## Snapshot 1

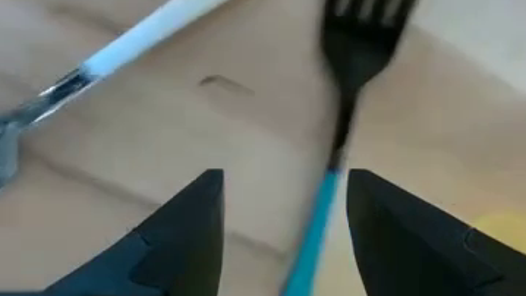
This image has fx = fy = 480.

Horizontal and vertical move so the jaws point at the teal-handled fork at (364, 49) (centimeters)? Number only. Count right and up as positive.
+1.8, +2.8
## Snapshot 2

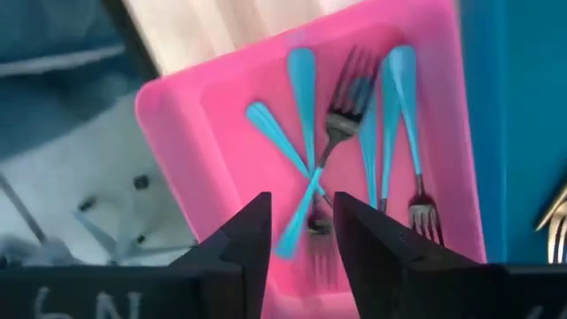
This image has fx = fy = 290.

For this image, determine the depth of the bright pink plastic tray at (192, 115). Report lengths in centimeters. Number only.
24.6
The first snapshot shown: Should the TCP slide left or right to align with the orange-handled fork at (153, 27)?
left
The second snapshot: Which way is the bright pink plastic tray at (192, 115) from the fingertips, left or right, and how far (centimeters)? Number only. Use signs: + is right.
-8.8
